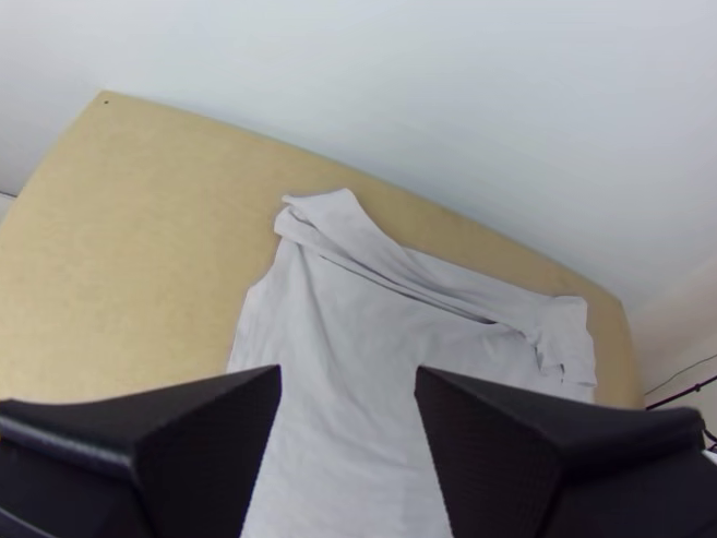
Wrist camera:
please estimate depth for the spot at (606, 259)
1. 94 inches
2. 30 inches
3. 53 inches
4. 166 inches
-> 2
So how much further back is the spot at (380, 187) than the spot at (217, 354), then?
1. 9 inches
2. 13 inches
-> 1
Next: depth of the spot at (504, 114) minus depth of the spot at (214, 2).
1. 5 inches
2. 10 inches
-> 1
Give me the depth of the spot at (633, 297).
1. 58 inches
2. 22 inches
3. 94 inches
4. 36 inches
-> 4
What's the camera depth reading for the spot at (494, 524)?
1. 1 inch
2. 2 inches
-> 2
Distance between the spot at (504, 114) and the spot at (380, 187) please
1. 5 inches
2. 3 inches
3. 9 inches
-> 3
